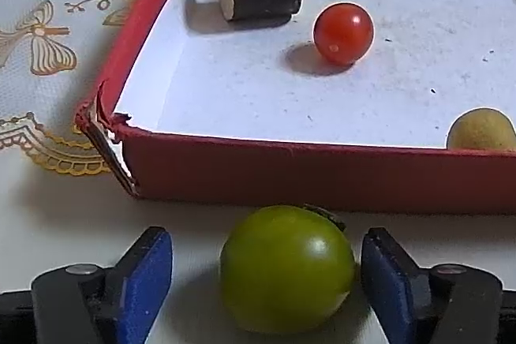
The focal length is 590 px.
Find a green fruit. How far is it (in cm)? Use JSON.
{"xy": [288, 267], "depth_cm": 13.7}
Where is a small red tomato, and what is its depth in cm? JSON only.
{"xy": [345, 28], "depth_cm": 24.4}
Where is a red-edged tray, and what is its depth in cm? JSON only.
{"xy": [200, 106], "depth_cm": 22.9}
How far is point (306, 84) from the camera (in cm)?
24.4
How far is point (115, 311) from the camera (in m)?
0.093
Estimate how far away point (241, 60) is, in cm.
25.6
